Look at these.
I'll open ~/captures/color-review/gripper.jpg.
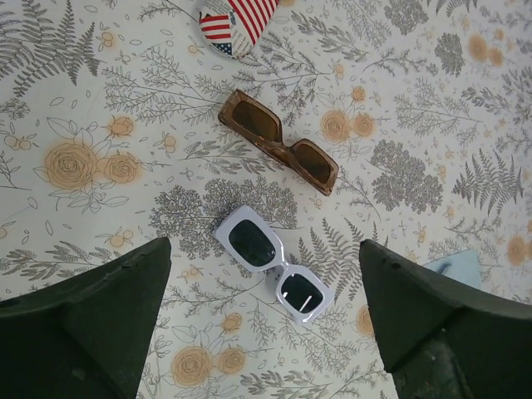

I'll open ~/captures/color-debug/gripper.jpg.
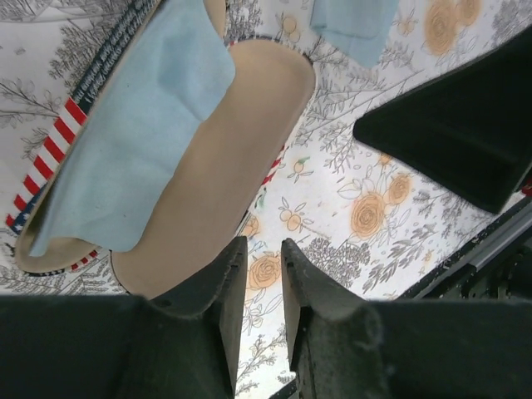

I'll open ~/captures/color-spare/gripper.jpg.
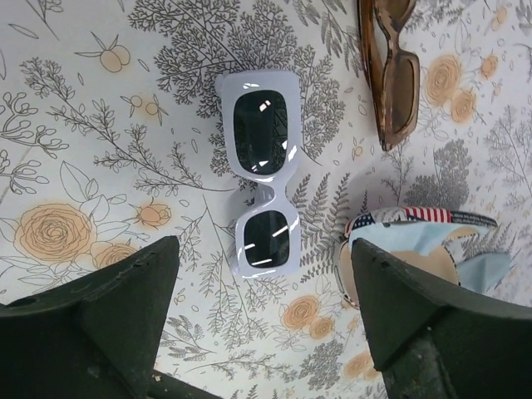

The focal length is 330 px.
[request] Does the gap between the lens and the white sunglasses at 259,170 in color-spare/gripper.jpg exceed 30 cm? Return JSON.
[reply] {"value": false}
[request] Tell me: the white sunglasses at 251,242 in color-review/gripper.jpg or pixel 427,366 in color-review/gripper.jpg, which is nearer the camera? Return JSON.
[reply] {"value": "pixel 427,366 in color-review/gripper.jpg"}
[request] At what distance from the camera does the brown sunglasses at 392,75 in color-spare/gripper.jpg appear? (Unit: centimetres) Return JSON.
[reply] {"value_cm": 20.7}
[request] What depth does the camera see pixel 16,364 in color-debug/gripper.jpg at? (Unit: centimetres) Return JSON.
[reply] {"value_cm": 3.0}
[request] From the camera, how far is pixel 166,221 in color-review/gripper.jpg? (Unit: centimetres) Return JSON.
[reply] {"value_cm": 31.2}
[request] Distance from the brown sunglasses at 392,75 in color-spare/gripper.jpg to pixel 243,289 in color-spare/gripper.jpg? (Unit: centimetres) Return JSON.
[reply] {"value_cm": 19.3}
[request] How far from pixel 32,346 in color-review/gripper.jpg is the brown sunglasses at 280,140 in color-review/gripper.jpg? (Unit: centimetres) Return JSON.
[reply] {"value_cm": 28.8}
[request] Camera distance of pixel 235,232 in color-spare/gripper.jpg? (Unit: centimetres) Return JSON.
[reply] {"value_cm": 24.1}
